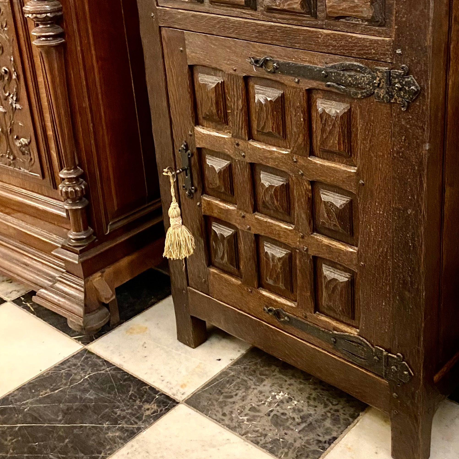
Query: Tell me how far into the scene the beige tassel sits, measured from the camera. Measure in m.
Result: ~1.84 m
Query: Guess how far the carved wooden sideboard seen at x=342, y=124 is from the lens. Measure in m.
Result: ~1.57 m
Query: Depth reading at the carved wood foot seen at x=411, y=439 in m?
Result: ~1.68 m
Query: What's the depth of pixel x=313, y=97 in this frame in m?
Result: ~1.60 m
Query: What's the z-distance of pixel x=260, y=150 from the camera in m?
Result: ~1.70 m
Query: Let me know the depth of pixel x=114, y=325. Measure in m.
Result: ~2.10 m
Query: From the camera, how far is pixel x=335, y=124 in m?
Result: ~1.58 m
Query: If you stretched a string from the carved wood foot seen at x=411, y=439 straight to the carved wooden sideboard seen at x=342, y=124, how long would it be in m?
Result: ~0.52 m
